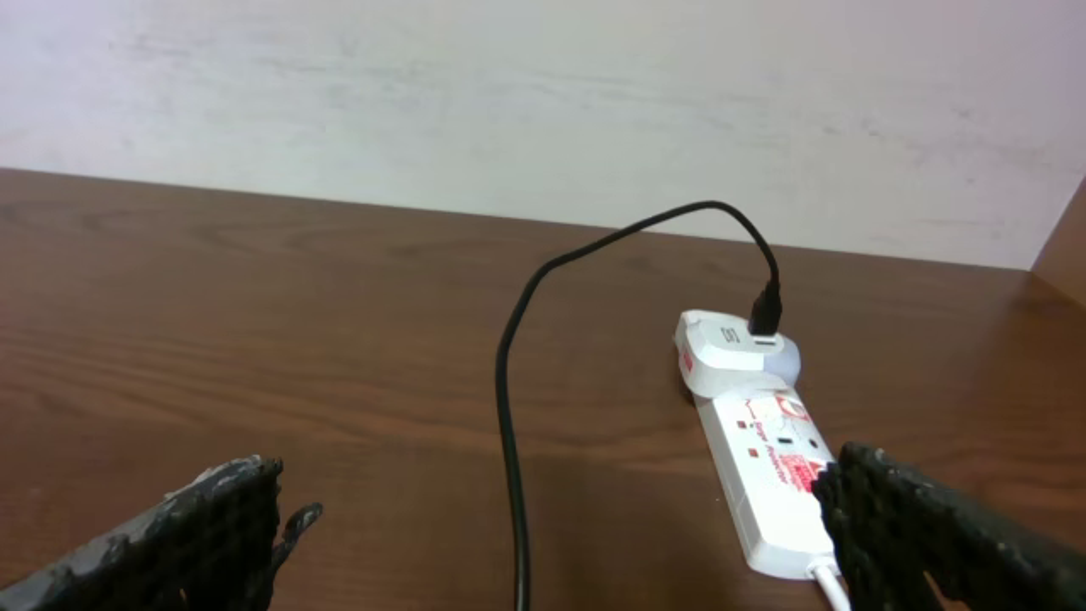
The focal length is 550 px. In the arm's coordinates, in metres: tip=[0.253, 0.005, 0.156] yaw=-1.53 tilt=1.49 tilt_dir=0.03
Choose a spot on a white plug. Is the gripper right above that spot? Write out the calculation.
White plug: pixel (740, 367)
Going straight down, the gripper lands: below the picture
Offset right in the picture ≈ 0.134 m
Offset up in the picture ≈ 0.212 m
Picture right, in the arm's axes = (cos(yaw), sin(yaw)) = (cos(-1.53), sin(-1.53)) = (0.041, -0.999)
Picture up, in the arm's axes = (-sin(yaw), cos(yaw)) = (0.999, 0.041)
Move = offset right × picture right + offset up × picture up = 0.134 × (0.041, -0.999) + 0.212 × (0.999, 0.041) = (0.217, -0.125) m
Target = tip + move = (0.253, 0.005) + (0.217, -0.125) = (0.470, -0.120) m
Distance to move = √(0.217² + (-0.125)²) = 0.250 m
Lined up (within 0.02 m)? 0.250 ≥ 0.02, so no
